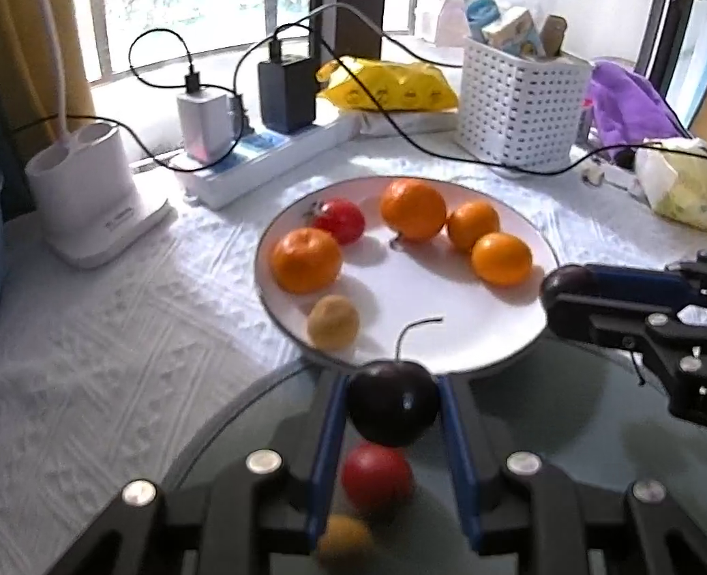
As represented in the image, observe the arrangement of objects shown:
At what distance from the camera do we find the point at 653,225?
1.014 ft

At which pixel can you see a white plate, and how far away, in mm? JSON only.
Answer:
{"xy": [461, 332], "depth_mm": 222}

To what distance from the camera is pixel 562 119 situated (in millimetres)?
328

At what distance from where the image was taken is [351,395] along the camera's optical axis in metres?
0.117

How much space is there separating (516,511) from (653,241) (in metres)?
0.332

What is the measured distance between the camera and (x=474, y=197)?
0.944 ft

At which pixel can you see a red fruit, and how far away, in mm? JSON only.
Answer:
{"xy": [378, 479], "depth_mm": 148}

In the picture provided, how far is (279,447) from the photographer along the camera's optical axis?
8.9 centimetres

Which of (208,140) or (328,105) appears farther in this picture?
(328,105)

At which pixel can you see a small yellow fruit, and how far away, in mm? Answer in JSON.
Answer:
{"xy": [346, 540], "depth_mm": 134}

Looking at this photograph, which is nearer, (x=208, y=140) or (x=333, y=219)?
(x=333, y=219)

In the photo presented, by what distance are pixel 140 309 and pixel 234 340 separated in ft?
0.236

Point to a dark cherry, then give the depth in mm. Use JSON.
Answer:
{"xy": [393, 404], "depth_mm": 111}

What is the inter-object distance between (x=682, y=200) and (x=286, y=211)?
0.349 m

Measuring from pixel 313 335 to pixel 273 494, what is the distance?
4.99 inches

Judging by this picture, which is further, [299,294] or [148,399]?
[299,294]

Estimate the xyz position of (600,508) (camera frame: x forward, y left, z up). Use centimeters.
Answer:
(6.3, -4.8, -4.4)

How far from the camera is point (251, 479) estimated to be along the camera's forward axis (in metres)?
0.075

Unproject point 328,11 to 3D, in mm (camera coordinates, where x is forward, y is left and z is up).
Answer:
(406, 35, 316)

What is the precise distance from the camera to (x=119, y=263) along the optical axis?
0.272 metres

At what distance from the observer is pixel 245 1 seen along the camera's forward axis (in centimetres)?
154.1
